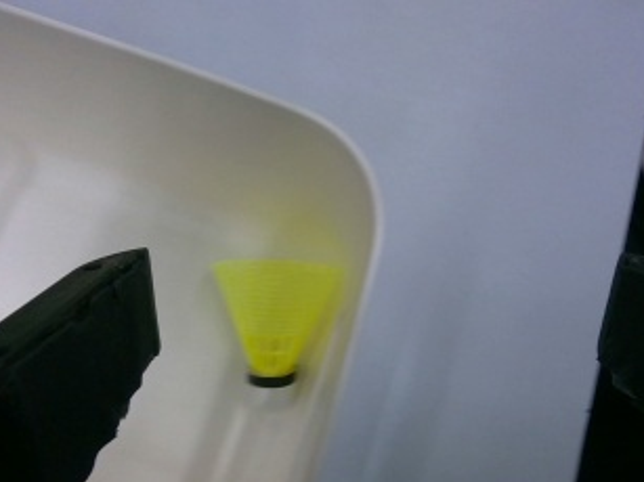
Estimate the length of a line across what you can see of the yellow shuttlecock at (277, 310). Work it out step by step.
Real size ≈ 7.1 cm
Opposite edges: (277, 260), (277, 386)
Apparent size = 386 - 260 = 126 px
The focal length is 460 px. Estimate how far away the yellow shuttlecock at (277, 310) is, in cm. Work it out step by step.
Distance = focal length · real size / apparent size = 460 · 7.1 / 126 = 25.9 cm
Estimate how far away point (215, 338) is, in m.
0.263
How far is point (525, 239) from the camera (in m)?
0.284
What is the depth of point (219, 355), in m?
0.262
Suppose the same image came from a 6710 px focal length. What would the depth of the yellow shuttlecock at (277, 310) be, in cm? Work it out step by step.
Distance = focal length · real size / apparent size = 6710 · 7.1 / 126 = 378.1 cm
